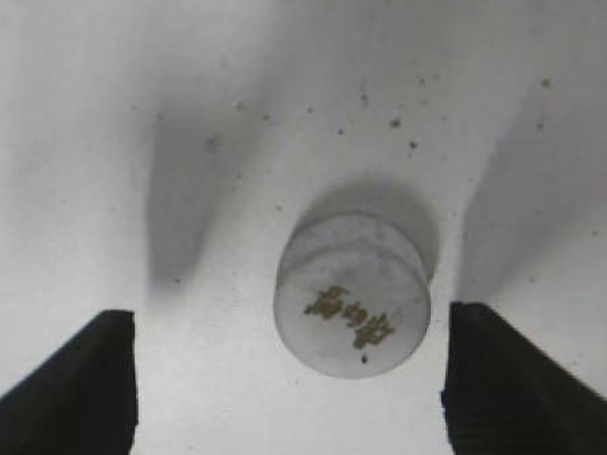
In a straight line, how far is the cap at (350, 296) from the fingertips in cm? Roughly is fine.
Approx. 2 centimeters

